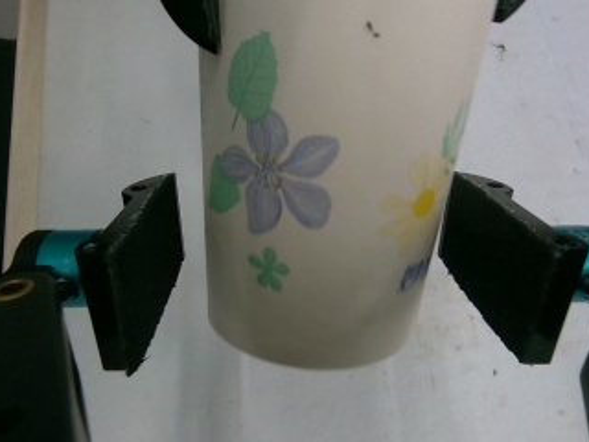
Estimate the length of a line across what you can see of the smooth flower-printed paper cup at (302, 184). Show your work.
True size ~ 4.4 cm
Edges: (207, 184), (448, 184)
Apparent size = 448 - 207 = 241 px
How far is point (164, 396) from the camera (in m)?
0.157
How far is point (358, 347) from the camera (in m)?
0.076
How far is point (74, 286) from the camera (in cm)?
7.1
